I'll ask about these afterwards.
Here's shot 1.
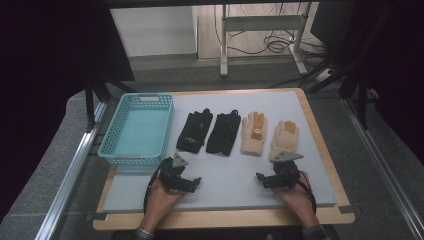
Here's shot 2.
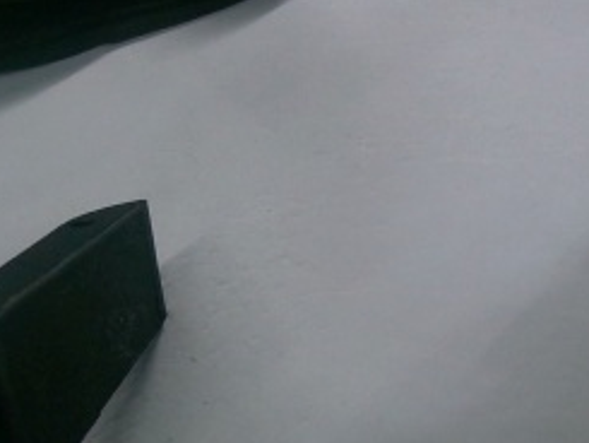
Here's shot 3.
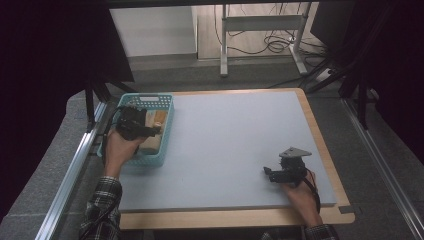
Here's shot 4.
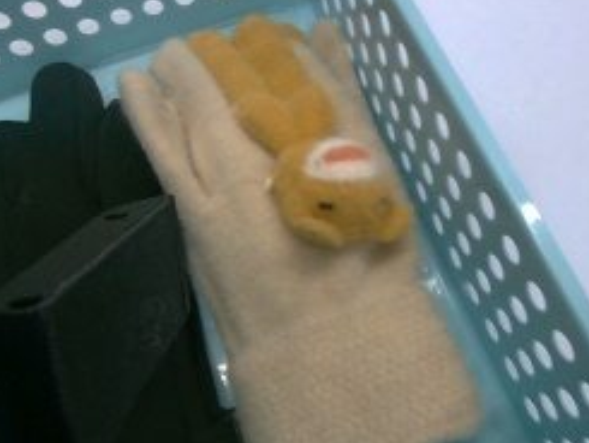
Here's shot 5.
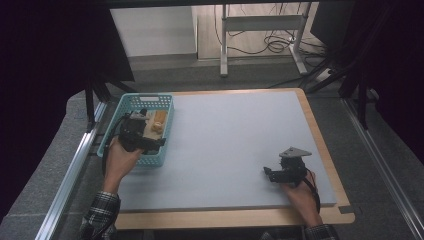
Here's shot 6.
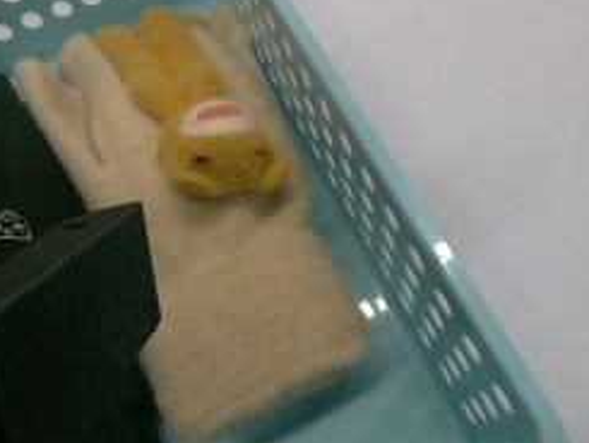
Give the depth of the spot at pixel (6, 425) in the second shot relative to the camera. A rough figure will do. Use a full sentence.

Measured from the camera, the spot at pixel (6, 425) in the second shot is 6 cm away.

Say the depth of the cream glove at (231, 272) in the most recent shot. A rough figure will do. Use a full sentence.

From where the picture was taken, the cream glove at (231, 272) in the most recent shot is about 18 cm away.

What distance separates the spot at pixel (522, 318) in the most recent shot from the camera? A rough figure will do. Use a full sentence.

The distance from the camera to the spot at pixel (522, 318) in the most recent shot is 20 cm.

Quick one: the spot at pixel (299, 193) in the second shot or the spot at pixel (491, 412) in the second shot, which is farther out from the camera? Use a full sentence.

Measured from the camera, the farther of the spot at pixel (491, 412) in the second shot and the spot at pixel (299, 193) in the second shot is the spot at pixel (299, 193) in the second shot.

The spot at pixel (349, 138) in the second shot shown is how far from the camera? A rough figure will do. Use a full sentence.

In camera coordinates, the spot at pixel (349, 138) in the second shot shown has a depth of 11 cm.

